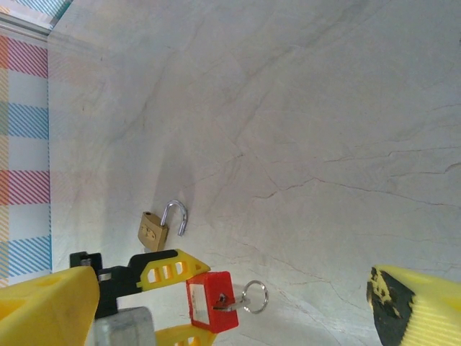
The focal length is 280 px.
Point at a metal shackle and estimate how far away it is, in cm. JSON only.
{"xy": [173, 202], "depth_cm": 36.7}
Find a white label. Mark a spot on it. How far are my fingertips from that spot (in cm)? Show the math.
Where the fingertips would meet: at (231, 280), depth ~ 9.3 cm
White label: at (197, 290), depth ~ 21.2 cm
Ahead = object depth - fingertip depth = 21.2 - 9.3 = 11.9 cm
Right of the fingertips ~ -2.4 cm
Down from the fingertips ~ 5.2 cm
Straight-line distance = sqrt(ahead**2 + right**2 + down**2) = sqrt(11.9**2 + (-2.4)**2 + 5.2**2) = 13.2 cm
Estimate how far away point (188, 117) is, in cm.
35.3
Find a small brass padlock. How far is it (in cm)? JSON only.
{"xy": [153, 233], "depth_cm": 37.3}
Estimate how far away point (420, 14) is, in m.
0.192
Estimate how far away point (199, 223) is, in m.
0.337
